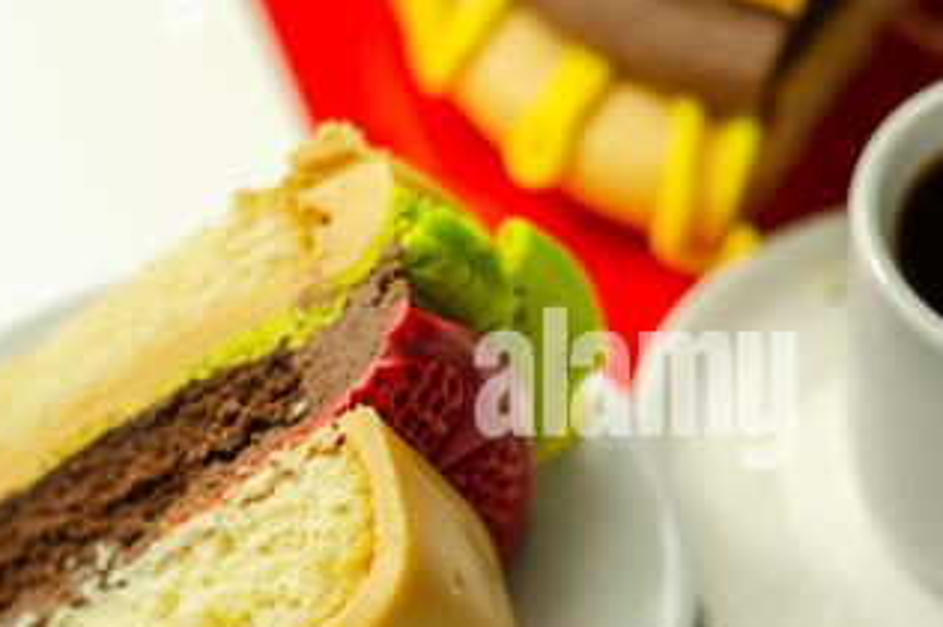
(1) Please report the distance between the lens and the red fondant strawberry at pixel [449, 419]. [centimeters] Roughly is fine. Don't use digits.
Solution: thirty-four centimetres
